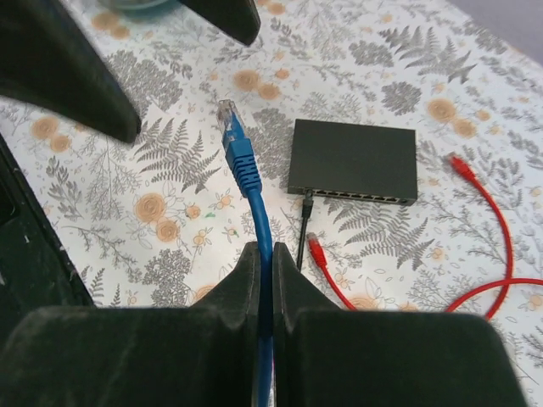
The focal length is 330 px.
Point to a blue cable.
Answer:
(264,230)

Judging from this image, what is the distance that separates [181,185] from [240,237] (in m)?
0.109

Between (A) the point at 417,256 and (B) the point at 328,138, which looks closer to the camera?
(A) the point at 417,256

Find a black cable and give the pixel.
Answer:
(305, 222)

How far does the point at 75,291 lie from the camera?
0.396 m

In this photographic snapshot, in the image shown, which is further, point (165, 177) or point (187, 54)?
point (187, 54)

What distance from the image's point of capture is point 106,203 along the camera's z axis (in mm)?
435

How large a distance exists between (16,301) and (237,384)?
0.452 m

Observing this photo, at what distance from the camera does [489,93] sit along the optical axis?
485 mm

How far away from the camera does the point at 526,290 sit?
38.2 centimetres

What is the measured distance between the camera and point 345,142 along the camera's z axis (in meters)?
0.430

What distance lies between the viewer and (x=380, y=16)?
1.799ft

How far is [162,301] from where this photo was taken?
388 millimetres

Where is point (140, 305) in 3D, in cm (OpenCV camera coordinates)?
(-15.3, 11.5, 38.7)

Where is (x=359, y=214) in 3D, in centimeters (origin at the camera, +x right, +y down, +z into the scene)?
(11.0, 1.0, 42.1)

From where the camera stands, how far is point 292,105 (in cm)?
48.5

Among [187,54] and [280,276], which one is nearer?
[280,276]

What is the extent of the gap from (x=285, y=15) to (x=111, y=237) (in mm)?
445

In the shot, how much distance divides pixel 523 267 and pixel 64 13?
0.482 metres
